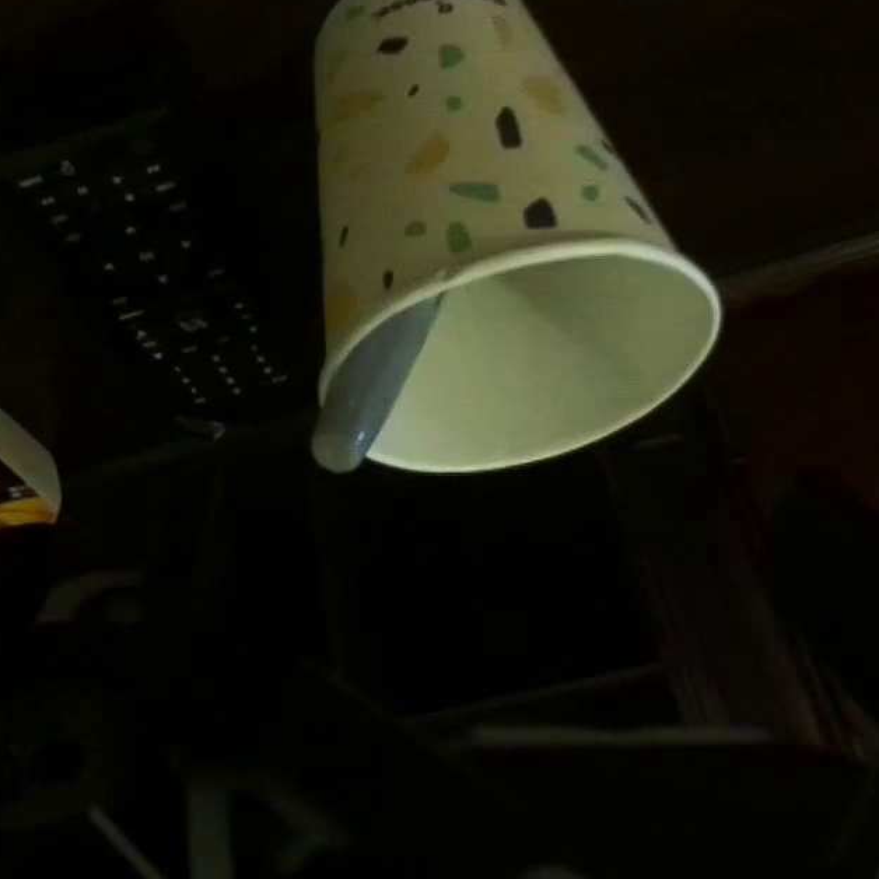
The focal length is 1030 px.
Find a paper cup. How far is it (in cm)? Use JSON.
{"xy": [487, 212], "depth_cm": 20.4}
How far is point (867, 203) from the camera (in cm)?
37.7
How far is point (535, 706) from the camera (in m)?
0.368
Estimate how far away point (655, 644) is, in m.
0.368
